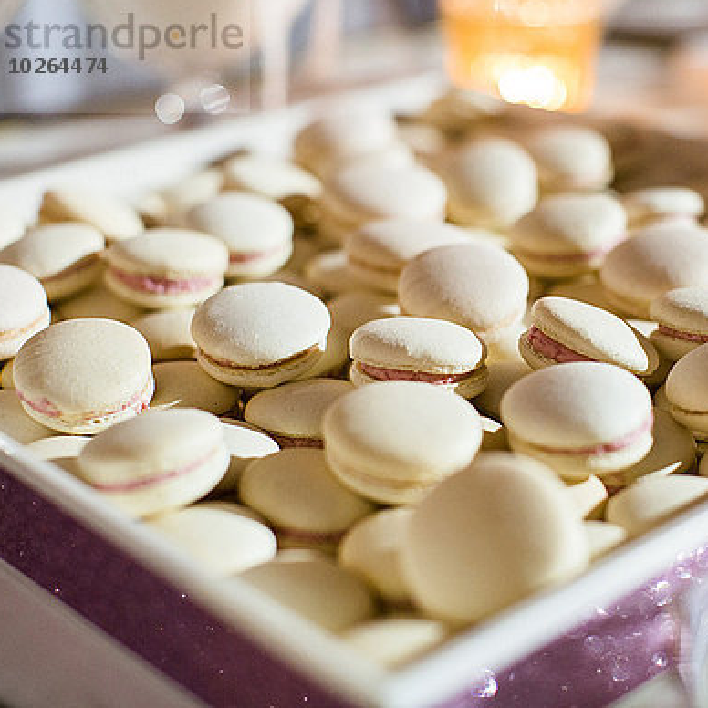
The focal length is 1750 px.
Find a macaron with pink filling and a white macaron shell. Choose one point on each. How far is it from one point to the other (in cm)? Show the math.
Macaron with pink filling: at (400, 438), depth ≈ 44.7 cm
White macaron shell: at (491, 539), depth ≈ 41.1 cm
Difference in the image plane ≈ 3.2 cm
Depth difference = 44.7 - 41.1 = 3.6 cm
Straight-line distance = √(difference in the image plane² + depth difference²) = √(3.2² + 3.6²) = 4.8 cm
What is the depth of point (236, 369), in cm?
50.9
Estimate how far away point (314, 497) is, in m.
0.459
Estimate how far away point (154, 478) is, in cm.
44.2
